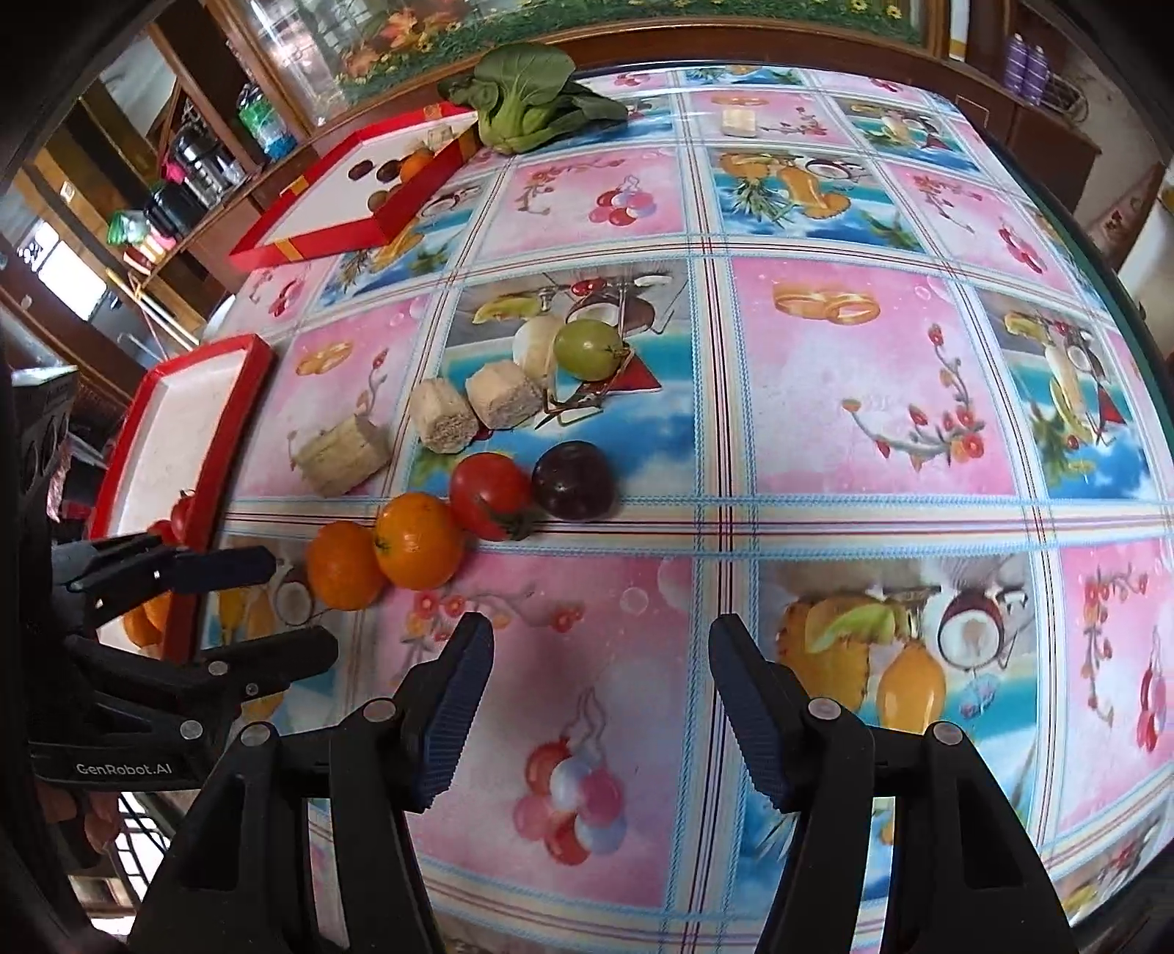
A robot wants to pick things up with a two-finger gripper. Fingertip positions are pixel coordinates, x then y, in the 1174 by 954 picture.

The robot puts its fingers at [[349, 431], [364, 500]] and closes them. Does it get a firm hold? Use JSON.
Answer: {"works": true}

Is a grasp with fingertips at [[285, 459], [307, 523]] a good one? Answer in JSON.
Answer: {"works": false, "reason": "misses"}

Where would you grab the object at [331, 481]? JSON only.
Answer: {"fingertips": [[338, 421], [343, 540]]}

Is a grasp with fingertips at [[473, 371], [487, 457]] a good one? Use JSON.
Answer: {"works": true}

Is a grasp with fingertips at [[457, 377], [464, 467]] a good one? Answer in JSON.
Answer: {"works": true}

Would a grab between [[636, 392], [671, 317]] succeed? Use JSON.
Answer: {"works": false, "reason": "slips"}

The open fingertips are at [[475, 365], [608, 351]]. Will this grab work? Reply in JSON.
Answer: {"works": false, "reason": "finger_hits_object"}

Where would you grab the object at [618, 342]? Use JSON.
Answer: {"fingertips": [[592, 309], [597, 426]]}

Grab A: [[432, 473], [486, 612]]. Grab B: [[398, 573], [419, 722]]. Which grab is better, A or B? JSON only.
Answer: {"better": "A", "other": "finger_hits_object"}

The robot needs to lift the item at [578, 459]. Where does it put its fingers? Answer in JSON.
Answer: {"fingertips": [[490, 449], [536, 570]]}

